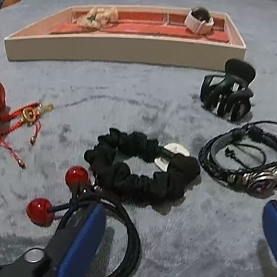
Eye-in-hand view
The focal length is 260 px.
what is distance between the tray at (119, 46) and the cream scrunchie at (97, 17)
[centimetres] 19.0 cm.
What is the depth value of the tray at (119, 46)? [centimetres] 29.6 cm.
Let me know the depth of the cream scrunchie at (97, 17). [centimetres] 43.8 cm.
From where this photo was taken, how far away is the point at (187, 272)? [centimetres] 11.5 cm.
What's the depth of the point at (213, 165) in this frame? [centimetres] 16.7 cm.
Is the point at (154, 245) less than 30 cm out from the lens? Yes.
